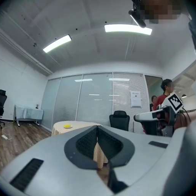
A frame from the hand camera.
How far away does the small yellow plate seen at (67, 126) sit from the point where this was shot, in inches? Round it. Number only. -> 31
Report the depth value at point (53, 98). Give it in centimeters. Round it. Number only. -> 208
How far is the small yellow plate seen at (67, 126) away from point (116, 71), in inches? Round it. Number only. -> 82
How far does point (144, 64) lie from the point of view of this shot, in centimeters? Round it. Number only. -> 179
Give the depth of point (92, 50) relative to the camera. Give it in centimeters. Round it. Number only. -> 217
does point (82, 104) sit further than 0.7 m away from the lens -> yes
